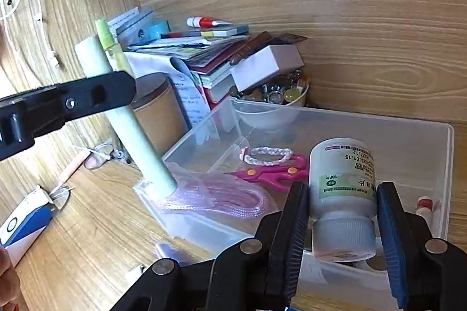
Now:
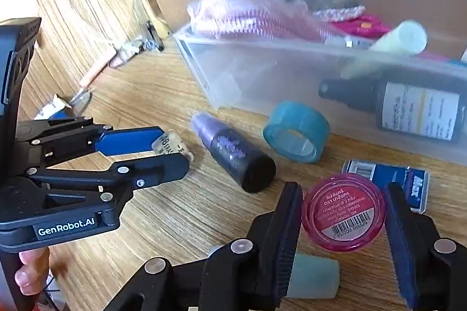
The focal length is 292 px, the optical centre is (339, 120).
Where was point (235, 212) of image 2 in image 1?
out of view
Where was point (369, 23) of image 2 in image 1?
[295, 168]
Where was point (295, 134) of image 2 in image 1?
hidden
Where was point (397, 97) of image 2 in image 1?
hidden
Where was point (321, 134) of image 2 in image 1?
hidden
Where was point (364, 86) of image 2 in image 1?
hidden
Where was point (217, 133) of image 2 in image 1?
hidden
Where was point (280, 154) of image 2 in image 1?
hidden
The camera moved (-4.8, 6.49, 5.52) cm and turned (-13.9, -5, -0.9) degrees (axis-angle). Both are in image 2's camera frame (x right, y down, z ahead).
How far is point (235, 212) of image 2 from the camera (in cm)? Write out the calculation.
Same point in image 1: out of view, so can't triangulate
Estimated depth ≈ 16.7 cm
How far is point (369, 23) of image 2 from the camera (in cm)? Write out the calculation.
Same point in image 1: (295, 168)
Lens distortion: small
Corrected for the turn = (295, 168) rotated by (13.9, 5, 0.9) degrees = (321, 96)
Shift in y = 96 - 23 = 73 px
Pixels from centre = 96 - 120 = -24 px
Depth = (focal length × move down - pixels from centre × move ahead) / shift = (292 × 6.49 - (-24) × 5.52) / 73 = (1895.08 - (-132.48)) / 73 = 2027.56 / 73 = 27.8 cm
